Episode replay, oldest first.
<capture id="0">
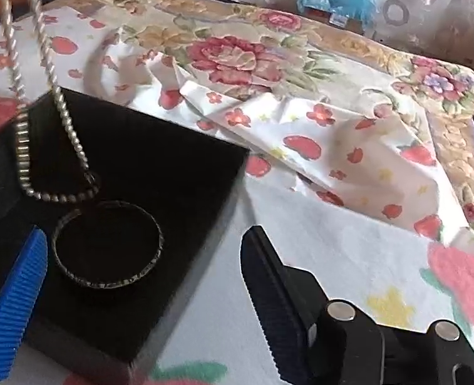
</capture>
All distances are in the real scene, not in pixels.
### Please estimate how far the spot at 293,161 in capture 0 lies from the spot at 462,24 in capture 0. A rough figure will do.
The vector from the spot at 293,161 in capture 0 to the spot at 462,24 in capture 0 has a length of 157cm.

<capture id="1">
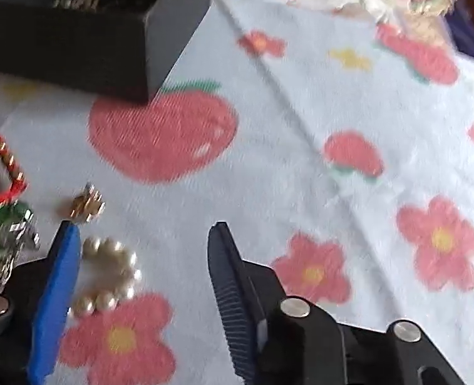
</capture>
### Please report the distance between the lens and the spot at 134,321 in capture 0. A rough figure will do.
The spot at 134,321 in capture 0 appears at a camera distance of 18cm.

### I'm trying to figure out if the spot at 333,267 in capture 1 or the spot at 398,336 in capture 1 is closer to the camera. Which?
Between the spot at 333,267 in capture 1 and the spot at 398,336 in capture 1, the lens is nearest to the spot at 398,336 in capture 1.

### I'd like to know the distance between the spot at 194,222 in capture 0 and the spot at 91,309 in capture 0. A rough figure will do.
The direct distance between the spot at 194,222 in capture 0 and the spot at 91,309 in capture 0 works out to 7cm.

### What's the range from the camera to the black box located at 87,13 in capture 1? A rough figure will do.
From the lens, the black box located at 87,13 in capture 1 is about 16cm away.

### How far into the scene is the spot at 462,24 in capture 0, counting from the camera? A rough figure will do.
Relative to the camera, the spot at 462,24 in capture 0 sits at a depth of 158cm.

